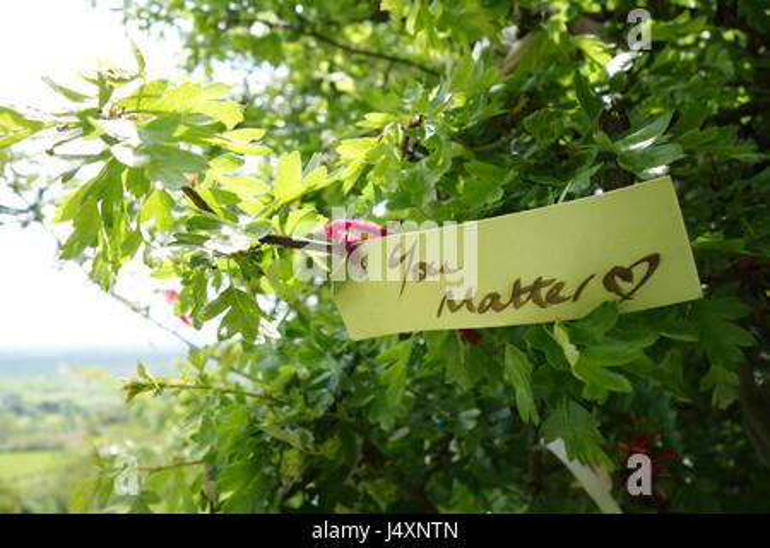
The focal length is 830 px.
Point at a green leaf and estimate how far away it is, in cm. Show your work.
Location: (521, 382)
Edges: (510, 345), (534, 423)
Span in pixels = √((534 − 510)² + (423 − 345)²) = 82 px
Real span ≈ 3.3 cm
Distance = focal length × real span ÷ span in pixels = 830 × 3.3 ÷ 82 = 33.4 cm
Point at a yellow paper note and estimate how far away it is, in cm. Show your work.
Location: (522, 266)
Edges: (334, 297), (687, 238)
Span in pixels = √((687 − 334)² + (297 − 238)²) = 358 px
Real span ≈ 13.9 cm
Distance = focal length × real span ÷ span in pixels = 830 × 13.9 ÷ 358 = 32.2 cm
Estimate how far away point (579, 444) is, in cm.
35.4
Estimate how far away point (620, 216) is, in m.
0.311
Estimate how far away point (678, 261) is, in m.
0.311
